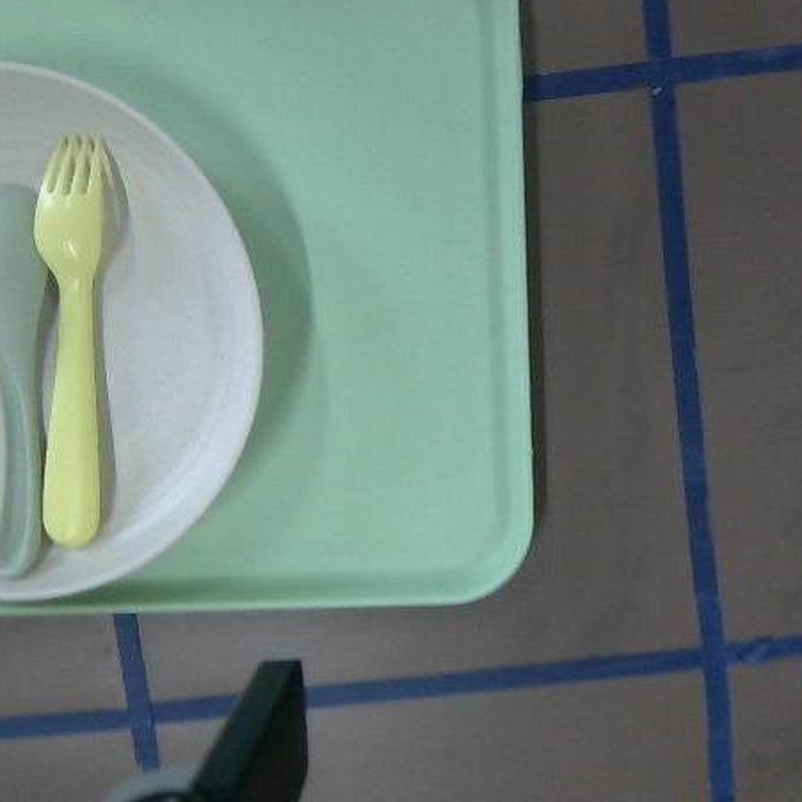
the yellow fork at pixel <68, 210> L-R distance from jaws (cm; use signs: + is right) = -17
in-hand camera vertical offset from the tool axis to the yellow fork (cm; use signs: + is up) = 10
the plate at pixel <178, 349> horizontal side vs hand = left
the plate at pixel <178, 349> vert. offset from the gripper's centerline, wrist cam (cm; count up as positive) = 5
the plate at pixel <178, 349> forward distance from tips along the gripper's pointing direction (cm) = 17
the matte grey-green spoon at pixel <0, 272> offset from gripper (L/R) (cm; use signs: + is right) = -20
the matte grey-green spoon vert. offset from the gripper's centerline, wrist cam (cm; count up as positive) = 8
